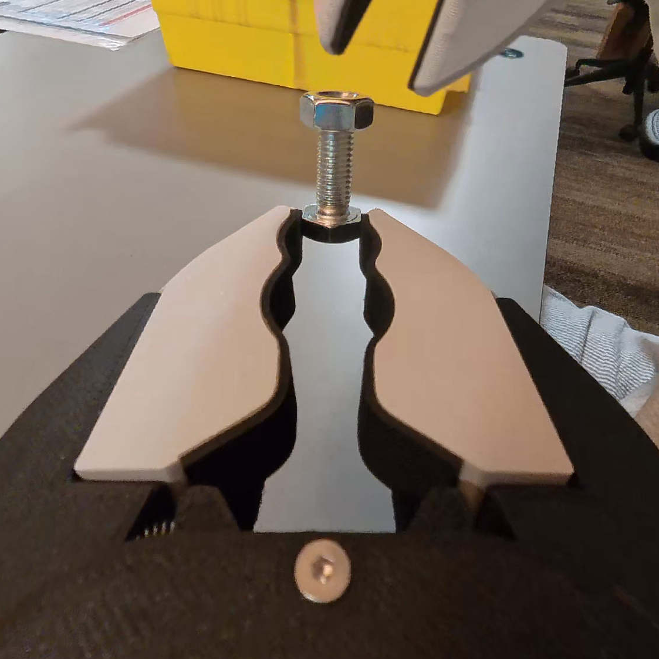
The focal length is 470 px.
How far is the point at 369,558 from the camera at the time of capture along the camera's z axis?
0.184ft

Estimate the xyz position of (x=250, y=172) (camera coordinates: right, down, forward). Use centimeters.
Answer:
(-5.6, -11.4, 31.9)

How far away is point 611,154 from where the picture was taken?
175.8 cm

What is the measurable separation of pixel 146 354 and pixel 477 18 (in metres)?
0.092

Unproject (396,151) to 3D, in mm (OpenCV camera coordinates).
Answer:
(52, -140, 344)

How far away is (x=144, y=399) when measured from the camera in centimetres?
7.7

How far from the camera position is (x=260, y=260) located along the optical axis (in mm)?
104

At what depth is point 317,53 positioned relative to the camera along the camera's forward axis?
0.366 meters

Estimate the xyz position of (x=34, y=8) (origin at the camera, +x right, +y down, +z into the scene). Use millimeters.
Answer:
(-364, -398, 522)

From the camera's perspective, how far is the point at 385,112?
384mm

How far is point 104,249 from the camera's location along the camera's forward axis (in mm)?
263

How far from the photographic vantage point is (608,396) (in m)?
0.076

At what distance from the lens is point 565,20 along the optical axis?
109.95 inches

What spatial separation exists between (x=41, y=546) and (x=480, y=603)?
0.163 ft
